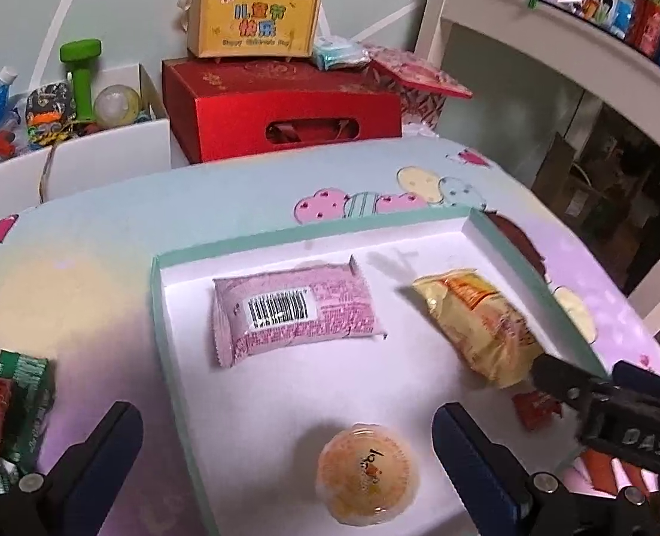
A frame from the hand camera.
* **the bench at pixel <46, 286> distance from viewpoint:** 21.7 centimeters
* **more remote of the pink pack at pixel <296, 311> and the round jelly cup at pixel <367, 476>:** The pink pack
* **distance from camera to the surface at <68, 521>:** 4.8 centimeters
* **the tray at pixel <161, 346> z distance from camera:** 18.9 centimeters
